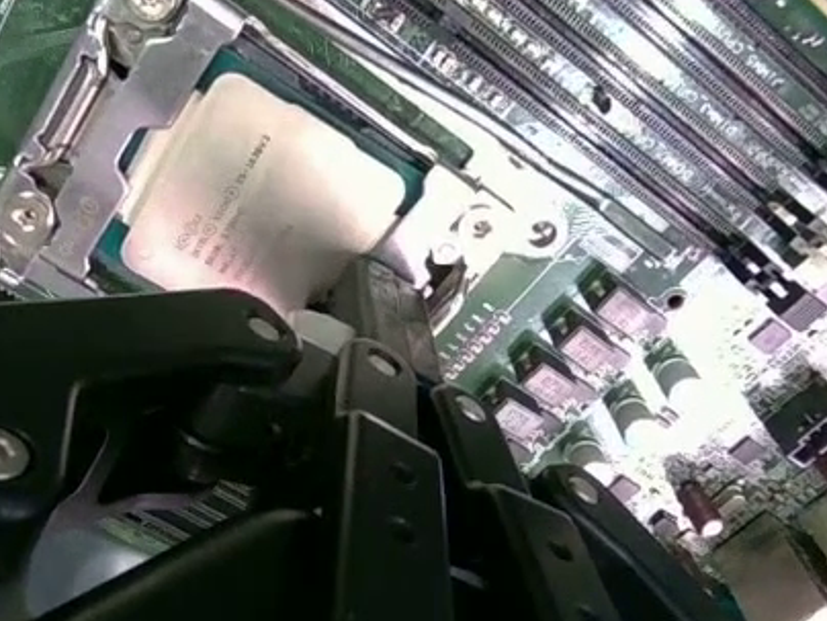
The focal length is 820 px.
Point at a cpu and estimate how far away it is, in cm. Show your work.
Position in the image: (254, 197)
Edge pixels: (137, 138), (341, 268)
Size in the image = √((341 - 137)² + (268 - 138)²) = 242 px
True size ≈ 4.3 cm
Depth = focal length · true size / size in the image = 820 · 4.3 / 242 = 14.6 cm
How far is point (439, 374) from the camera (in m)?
0.134
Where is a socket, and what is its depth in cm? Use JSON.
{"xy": [68, 138], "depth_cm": 14.2}
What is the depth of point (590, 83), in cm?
13.8
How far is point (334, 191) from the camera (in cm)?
14.3
